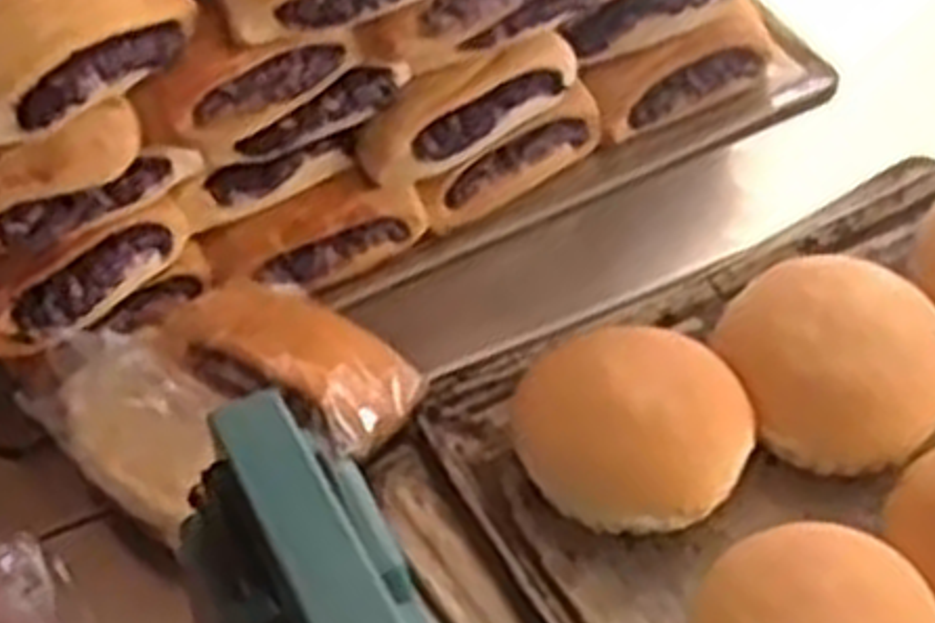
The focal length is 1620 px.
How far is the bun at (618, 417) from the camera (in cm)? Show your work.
Endpoints: (509, 430), (756, 430)
Physical size: about 9.9 cm
Size in the image = 756 - 509 = 247 px
Distance from the camera = focal length * physical size / size in the image = 1620 * 9.9 / 247 = 64.9 cm
